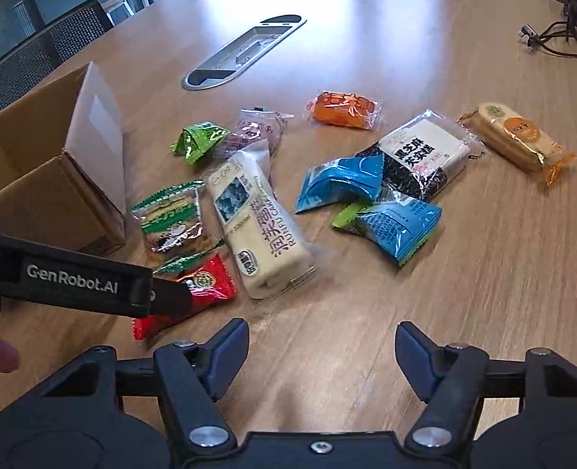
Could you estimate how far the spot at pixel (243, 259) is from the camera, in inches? approx. 9.2 in
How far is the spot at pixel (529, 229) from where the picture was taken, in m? approx. 0.229 m
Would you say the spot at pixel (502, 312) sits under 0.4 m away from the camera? yes
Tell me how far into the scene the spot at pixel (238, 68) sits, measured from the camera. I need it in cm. approx. 46.8 cm
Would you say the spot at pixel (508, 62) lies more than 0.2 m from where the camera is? yes
